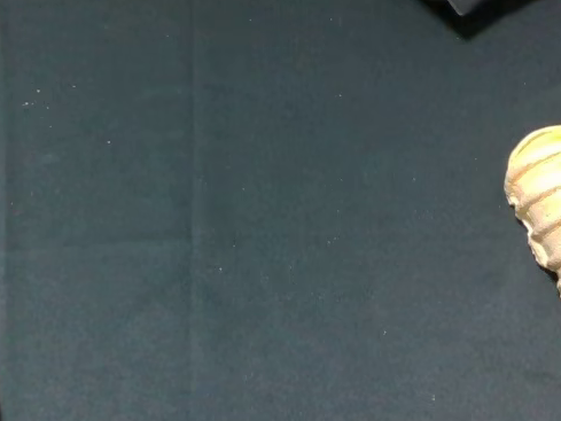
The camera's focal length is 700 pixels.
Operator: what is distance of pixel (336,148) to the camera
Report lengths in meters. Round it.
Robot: Around 0.44 meters.
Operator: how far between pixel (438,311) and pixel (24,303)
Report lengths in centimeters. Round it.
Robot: 23 centimeters
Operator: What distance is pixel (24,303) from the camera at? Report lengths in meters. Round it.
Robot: Somewhere near 0.38 meters.
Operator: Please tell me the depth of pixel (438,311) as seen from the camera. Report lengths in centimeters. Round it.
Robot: About 39 centimeters.
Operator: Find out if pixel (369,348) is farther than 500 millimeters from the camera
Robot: no
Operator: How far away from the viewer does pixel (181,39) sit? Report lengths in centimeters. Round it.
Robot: Roughly 48 centimeters.
